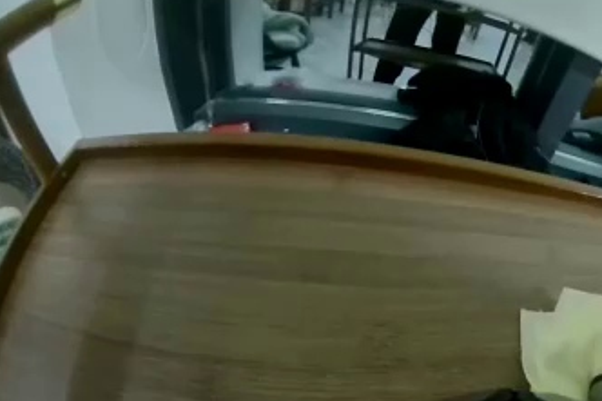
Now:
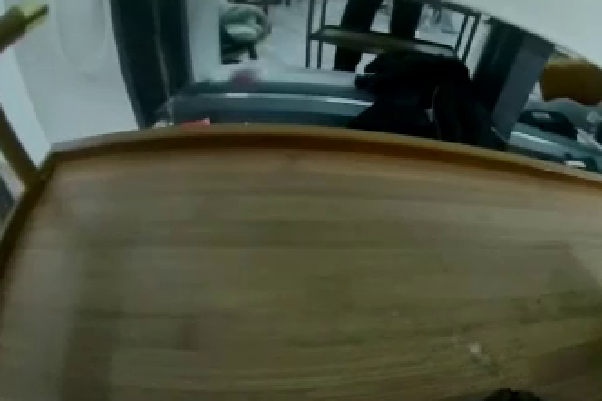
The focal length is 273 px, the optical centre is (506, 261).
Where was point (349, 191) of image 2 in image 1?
[398, 217]
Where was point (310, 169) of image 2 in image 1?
[355, 189]
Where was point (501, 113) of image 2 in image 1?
[545, 133]
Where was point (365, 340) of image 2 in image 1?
[416, 400]
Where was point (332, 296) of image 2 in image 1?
[378, 345]
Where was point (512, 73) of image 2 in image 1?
[559, 92]
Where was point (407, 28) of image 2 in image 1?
[449, 43]
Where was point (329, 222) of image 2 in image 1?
[374, 253]
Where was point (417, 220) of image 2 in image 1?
[475, 255]
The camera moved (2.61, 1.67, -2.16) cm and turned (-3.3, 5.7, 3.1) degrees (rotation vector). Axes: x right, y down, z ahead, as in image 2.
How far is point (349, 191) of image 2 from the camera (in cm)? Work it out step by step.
Same point in image 1: (398, 217)
Lens distortion: too large to triangulate
Depth ~ 17.1 cm
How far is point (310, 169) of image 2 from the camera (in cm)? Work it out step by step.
Same point in image 1: (355, 189)
Lens distortion: too large to triangulate
Depth ~ 16.6 cm
